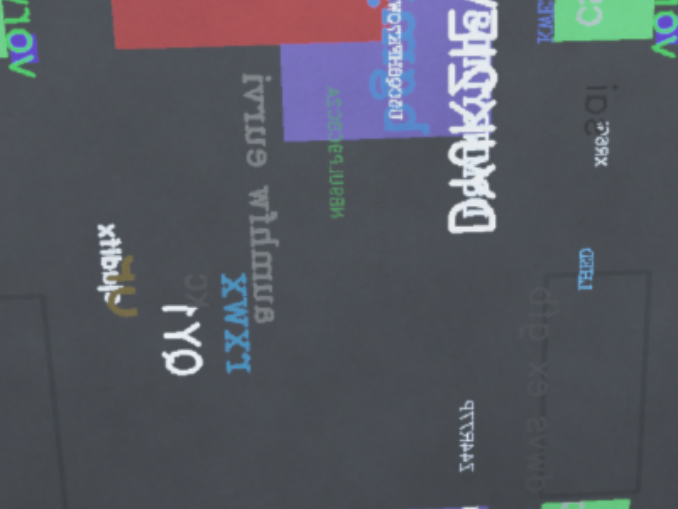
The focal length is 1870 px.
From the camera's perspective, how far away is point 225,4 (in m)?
0.515

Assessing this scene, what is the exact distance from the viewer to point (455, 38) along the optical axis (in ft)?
1.711

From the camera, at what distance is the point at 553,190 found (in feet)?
1.776

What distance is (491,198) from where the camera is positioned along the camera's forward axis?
21.33 inches

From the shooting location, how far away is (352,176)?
0.537 m

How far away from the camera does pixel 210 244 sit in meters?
0.544

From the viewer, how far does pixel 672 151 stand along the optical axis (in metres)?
0.538
